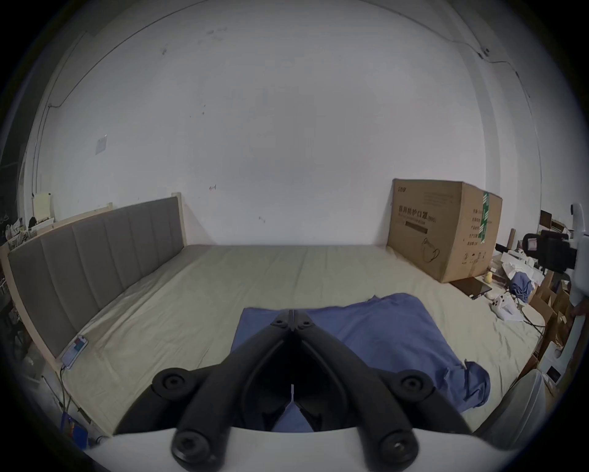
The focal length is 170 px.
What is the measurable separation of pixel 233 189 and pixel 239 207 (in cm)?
12.4

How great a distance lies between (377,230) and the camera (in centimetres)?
119.2

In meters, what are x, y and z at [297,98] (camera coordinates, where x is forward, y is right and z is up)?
(0.907, 0.015, 0.902)

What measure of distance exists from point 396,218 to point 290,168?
2.616 feet

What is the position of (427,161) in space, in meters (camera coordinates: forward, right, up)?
(1.037, 1.051, 0.597)

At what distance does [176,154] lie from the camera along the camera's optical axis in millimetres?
956

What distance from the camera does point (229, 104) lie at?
35.14 inches

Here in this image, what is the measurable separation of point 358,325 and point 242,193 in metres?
0.985

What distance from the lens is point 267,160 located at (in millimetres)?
1026

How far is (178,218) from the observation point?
1.023m

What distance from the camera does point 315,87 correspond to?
0.883 m

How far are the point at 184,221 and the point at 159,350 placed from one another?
1.000 m

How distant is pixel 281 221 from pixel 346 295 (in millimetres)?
679

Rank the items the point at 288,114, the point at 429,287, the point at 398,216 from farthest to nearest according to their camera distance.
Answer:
the point at 398,216, the point at 288,114, the point at 429,287

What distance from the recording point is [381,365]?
0.309 metres

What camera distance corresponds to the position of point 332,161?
3.427ft

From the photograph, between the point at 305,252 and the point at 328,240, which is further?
the point at 328,240

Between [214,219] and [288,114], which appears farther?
[214,219]

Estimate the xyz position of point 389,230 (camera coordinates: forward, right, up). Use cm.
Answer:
(118.9, 71.3, 4.9)

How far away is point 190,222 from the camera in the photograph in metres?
1.108

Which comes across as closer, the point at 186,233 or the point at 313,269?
the point at 313,269

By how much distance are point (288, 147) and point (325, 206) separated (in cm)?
45.2

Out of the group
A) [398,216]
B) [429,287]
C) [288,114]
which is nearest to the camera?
[429,287]
